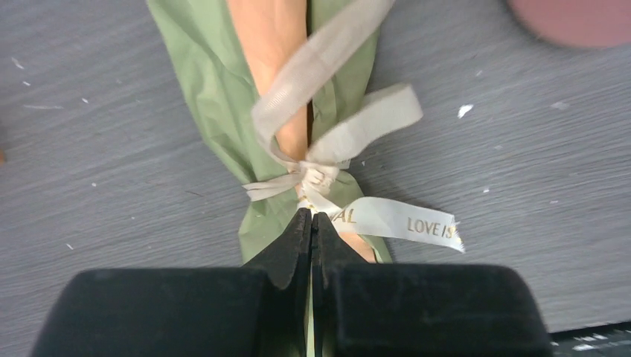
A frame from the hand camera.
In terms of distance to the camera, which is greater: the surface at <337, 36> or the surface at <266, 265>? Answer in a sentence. I think the surface at <337, 36>.
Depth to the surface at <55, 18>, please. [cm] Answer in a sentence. It's about 26.1 cm away.
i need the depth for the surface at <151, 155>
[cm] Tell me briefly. Depth: 27.3 cm.
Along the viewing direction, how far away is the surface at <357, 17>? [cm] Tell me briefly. Estimated at 19.2 cm.
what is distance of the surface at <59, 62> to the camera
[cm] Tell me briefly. 26.8 cm.
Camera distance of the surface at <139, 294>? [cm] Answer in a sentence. It's 3.2 cm away.
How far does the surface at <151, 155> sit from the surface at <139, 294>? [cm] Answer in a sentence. It's about 27.2 cm.
